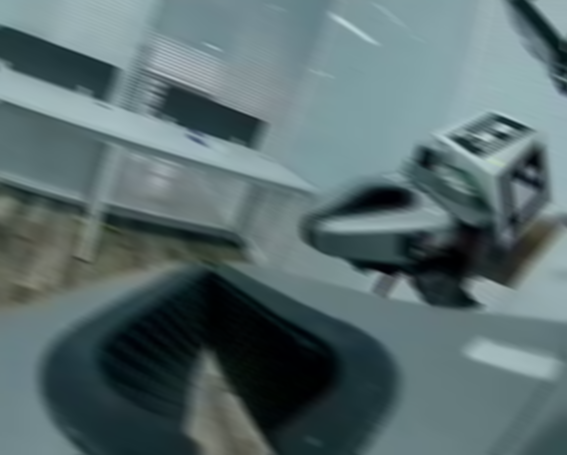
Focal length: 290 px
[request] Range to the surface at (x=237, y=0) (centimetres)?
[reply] 151 centimetres.
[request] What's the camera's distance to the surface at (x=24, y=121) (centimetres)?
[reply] 127 centimetres.
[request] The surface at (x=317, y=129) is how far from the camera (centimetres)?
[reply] 195 centimetres.
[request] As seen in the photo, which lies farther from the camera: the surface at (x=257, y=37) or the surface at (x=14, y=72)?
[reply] The surface at (x=257, y=37).
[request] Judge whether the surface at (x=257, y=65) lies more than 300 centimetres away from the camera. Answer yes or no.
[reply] No.
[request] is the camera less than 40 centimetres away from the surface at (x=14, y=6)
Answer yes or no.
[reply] No.
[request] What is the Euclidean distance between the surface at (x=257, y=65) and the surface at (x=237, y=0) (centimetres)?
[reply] 47 centimetres.
